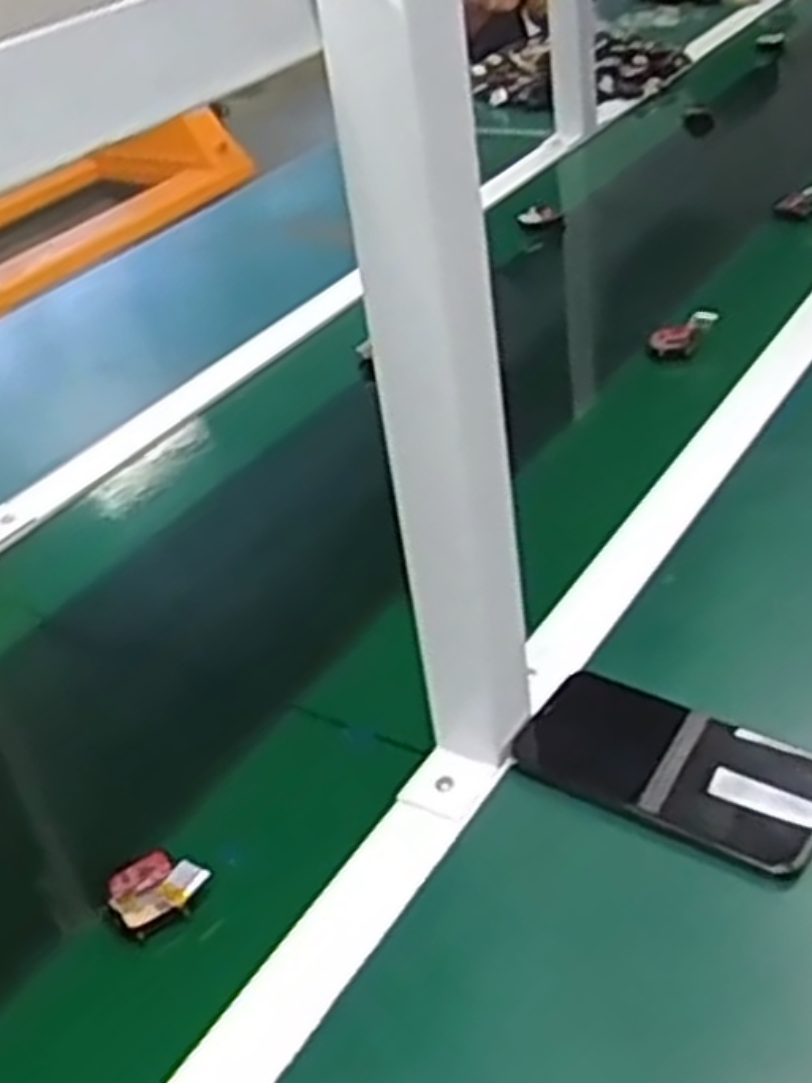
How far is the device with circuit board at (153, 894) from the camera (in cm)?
60.3
